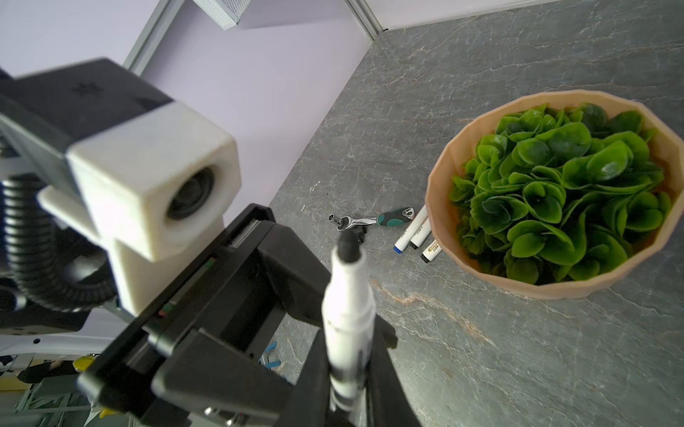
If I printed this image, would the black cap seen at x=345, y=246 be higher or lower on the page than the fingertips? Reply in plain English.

In the image, the black cap seen at x=345, y=246 appears higher than the fingertips.

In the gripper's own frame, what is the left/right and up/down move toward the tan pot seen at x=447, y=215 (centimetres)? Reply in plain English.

Aligning the claw with the tan pot seen at x=447, y=215 in gripper coordinates takes 9.6 cm right and 2.0 cm down.

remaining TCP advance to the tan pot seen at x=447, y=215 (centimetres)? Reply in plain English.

The approach-axis offset between the TCP and the tan pot is 13.2 cm.

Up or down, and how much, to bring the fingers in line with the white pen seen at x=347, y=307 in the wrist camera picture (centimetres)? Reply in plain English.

The TCP, moving up or down in the tool frame to center on the white pen seen at x=347, y=307, needs to go 4.2 cm up.

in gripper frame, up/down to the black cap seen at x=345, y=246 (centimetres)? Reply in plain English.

In the wrist view, the vertical jog that puts the tool tip in line with the black cap seen at x=345, y=246 is 5.8 cm up.

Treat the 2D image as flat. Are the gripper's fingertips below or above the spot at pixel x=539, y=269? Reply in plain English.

In the 2D image, the gripper's fingertips are below the spot at pixel x=539, y=269.

